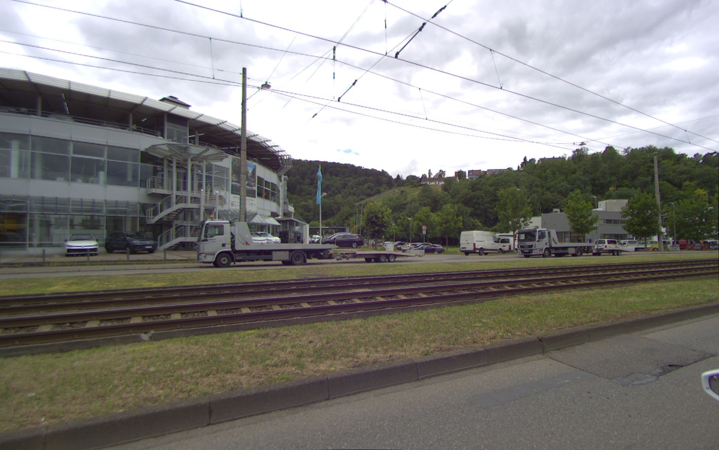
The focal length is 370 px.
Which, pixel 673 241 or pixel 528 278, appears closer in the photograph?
pixel 528 278

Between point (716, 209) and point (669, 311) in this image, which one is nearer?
point (669, 311)

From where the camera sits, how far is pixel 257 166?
145 ft

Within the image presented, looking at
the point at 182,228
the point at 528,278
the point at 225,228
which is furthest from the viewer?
the point at 182,228

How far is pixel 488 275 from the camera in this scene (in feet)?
44.6

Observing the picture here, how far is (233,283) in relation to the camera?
423 inches

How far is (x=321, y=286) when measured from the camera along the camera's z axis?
10458mm

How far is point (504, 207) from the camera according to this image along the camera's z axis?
39310 mm

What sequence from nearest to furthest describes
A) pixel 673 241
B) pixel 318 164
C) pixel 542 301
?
pixel 542 301, pixel 318 164, pixel 673 241

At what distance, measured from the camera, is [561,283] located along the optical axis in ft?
34.8

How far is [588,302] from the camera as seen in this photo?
23.3ft

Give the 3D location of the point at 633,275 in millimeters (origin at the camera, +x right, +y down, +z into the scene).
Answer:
(9175, 1534, 12473)

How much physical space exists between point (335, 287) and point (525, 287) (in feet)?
16.9

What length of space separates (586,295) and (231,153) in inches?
1505

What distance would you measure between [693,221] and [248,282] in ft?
227

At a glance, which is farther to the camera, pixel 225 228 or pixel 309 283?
pixel 225 228

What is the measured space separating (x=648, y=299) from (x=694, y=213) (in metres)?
66.7

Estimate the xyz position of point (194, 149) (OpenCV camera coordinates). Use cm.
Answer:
(-1635, -735, 3586)

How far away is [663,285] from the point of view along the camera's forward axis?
1002 centimetres

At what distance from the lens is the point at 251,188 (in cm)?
4306

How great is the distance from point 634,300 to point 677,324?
1.21 meters

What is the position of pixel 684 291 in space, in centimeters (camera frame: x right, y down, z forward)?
(758, 143, 867)

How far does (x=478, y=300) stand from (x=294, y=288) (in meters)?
4.91
